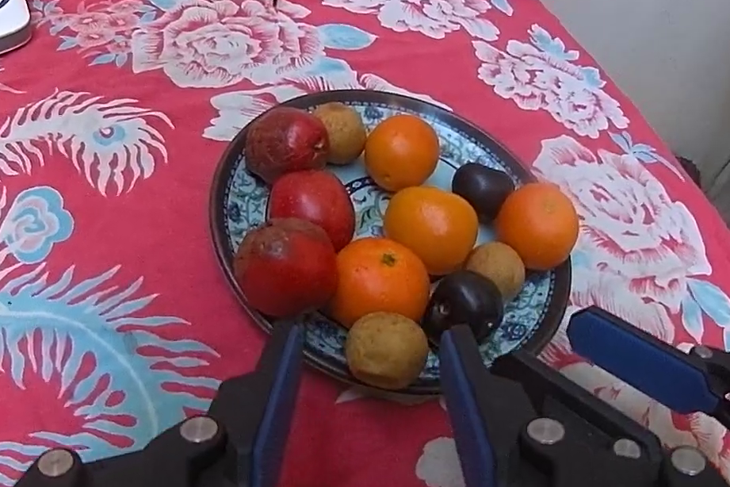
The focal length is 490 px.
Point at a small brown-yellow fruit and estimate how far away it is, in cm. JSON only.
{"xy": [341, 120], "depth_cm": 19.6}
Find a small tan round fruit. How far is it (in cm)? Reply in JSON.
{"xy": [385, 349], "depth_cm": 12.8}
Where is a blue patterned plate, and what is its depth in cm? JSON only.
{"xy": [239, 198], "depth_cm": 18.1}
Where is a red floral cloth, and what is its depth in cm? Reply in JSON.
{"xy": [15, 212], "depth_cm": 15.7}
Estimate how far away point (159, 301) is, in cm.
15.4
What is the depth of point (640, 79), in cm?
58.9
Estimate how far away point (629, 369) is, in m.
0.14
